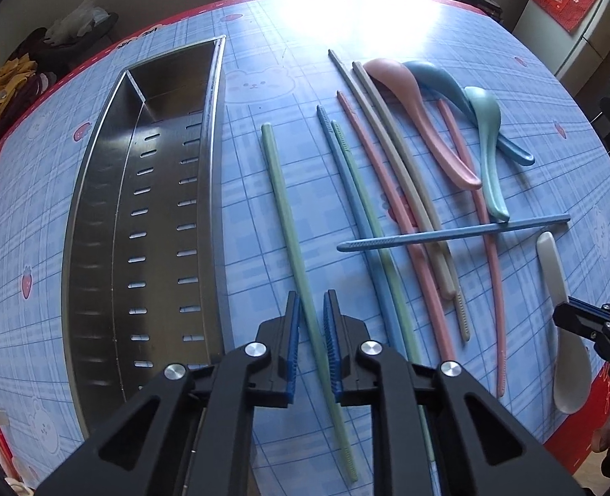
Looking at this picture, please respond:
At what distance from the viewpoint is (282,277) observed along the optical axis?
13.5 cm

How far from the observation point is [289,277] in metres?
0.14

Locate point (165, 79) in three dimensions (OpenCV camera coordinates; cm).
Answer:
(-11.9, -14.0, 16.2)

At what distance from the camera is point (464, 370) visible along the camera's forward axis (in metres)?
0.06

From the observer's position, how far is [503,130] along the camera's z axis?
0.17m

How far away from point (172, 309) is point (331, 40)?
27.0cm

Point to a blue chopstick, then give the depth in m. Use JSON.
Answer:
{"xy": [453, 234], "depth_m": 0.128}

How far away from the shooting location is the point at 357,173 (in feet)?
0.49

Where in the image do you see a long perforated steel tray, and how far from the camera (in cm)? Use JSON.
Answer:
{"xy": [99, 236], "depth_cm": 12.6}

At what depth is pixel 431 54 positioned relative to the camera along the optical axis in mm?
198

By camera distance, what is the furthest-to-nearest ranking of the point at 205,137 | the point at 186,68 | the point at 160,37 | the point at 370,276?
the point at 160,37 → the point at 186,68 → the point at 370,276 → the point at 205,137

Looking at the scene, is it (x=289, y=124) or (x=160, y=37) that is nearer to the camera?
(x=289, y=124)

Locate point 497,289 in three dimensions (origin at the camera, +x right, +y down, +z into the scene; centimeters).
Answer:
(12.0, 2.7, 12.8)

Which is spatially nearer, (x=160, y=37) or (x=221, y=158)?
(x=221, y=158)

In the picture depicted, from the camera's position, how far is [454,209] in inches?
5.74

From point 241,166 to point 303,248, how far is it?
6.6cm

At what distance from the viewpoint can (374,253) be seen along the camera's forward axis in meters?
0.14

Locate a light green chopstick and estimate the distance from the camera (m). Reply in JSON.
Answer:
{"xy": [288, 228], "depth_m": 0.141}

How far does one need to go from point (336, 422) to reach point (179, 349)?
9.3cm
